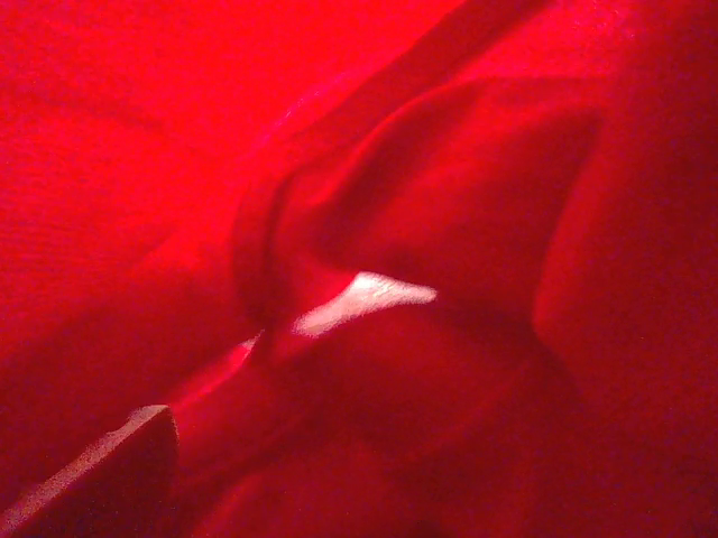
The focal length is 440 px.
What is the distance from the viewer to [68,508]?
0.061m

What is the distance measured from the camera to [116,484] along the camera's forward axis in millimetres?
72

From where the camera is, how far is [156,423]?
8.5 centimetres

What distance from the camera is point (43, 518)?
2.25 inches
